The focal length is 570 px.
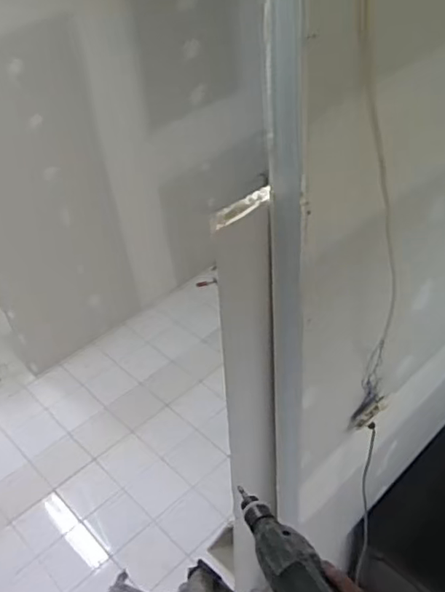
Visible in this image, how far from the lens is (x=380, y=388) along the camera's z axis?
75.20 inches

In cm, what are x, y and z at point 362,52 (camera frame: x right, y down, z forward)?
(26.1, -45.5, 109.4)

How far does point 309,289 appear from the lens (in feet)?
4.33

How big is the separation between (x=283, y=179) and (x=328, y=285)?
304 millimetres

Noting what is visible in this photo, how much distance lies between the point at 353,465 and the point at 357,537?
638 mm

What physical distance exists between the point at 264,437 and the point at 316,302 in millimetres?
605

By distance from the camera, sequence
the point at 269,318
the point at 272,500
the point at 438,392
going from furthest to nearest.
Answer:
the point at 438,392 → the point at 272,500 → the point at 269,318

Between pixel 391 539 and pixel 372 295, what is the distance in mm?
1661

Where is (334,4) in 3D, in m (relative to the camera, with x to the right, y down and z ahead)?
(0.189, -0.490, 0.992)

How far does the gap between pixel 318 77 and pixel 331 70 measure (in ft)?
0.12

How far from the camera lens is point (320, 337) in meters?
1.46

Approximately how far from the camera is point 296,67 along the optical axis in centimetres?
102.0

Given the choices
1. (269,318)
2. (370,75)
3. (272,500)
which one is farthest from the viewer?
(272,500)

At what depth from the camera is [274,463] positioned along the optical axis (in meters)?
1.87

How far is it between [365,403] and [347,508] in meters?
0.50

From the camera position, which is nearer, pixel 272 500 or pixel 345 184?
pixel 345 184

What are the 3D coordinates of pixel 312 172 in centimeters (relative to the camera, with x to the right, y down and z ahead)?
(17.8, -24.3, 113.9)

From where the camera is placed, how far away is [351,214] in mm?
1250

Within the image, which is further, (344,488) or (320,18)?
(344,488)

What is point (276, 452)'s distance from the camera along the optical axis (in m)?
1.84

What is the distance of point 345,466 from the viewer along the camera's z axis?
6.490ft

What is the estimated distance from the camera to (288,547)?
59.8 centimetres

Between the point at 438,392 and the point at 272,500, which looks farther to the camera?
the point at 438,392
